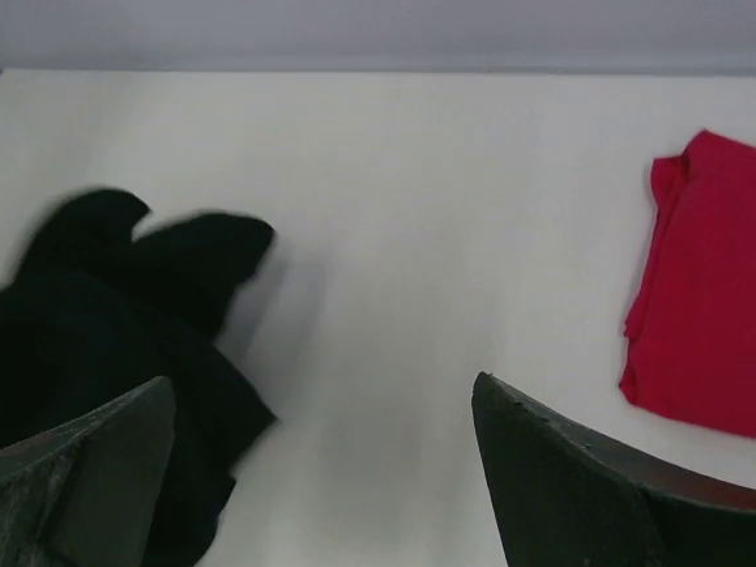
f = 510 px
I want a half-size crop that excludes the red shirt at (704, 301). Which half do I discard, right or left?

Right.

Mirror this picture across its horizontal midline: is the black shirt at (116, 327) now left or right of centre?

Left.

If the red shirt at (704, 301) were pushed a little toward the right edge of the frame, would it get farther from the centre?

Yes.

